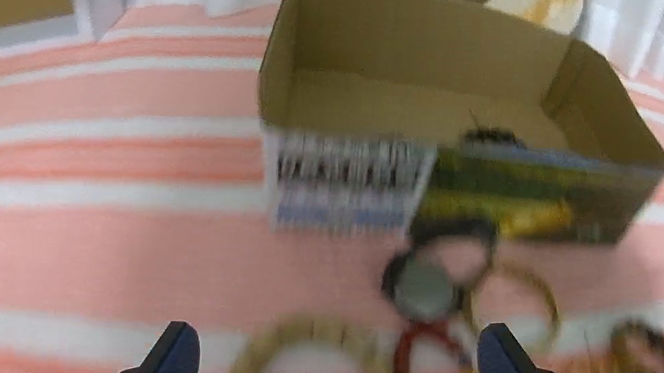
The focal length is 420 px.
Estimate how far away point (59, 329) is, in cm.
18.8
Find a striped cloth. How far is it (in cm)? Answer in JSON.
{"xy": [44, 207], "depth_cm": 24.1}
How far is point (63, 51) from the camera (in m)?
0.387
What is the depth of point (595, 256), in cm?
26.5
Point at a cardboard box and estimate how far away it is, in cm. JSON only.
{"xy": [374, 79], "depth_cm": 37.5}
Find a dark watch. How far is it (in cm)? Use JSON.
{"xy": [416, 283], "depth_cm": 23.0}
